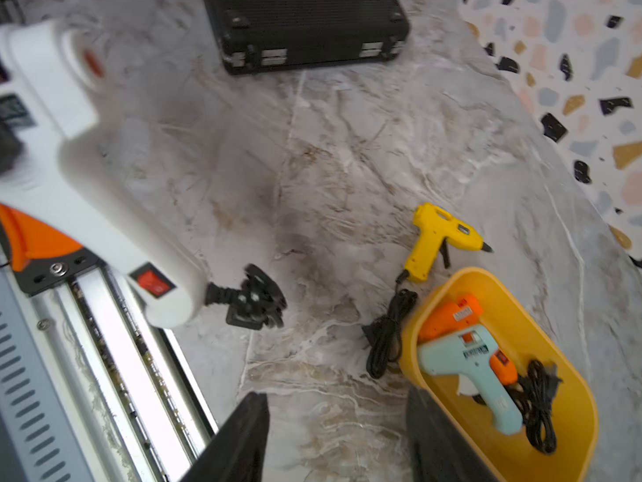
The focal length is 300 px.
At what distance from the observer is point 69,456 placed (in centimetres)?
28.2

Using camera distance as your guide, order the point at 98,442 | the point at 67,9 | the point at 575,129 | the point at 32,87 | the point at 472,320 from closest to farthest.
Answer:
the point at 32,87 → the point at 98,442 → the point at 472,320 → the point at 67,9 → the point at 575,129

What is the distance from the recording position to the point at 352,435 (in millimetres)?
336

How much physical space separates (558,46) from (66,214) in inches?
28.32

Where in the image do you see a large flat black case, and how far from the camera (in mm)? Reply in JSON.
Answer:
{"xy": [302, 15], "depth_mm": 414}

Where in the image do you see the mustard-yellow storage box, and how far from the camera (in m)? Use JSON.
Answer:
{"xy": [563, 469], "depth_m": 0.330}

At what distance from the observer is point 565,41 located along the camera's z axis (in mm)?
488

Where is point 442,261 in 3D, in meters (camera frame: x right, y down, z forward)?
(0.180, 0.028, 0.424)

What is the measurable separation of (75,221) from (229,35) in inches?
14.01

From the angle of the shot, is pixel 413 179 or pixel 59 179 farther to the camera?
pixel 413 179

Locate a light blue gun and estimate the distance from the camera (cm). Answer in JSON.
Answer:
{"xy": [476, 363], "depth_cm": 33.4}

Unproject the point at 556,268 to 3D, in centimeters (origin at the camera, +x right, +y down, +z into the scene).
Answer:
(39.3, 4.3, 46.8)

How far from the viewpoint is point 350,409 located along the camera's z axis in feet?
1.125

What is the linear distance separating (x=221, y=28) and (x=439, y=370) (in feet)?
1.554

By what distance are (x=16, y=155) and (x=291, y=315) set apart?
289 mm

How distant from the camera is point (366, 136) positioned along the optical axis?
1.493ft

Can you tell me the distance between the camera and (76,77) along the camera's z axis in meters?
0.093

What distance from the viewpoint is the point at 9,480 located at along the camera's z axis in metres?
0.271

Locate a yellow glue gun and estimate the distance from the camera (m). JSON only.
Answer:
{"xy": [434, 239], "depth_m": 0.402}

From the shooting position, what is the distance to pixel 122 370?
308mm

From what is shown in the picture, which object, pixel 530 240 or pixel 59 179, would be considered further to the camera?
pixel 530 240
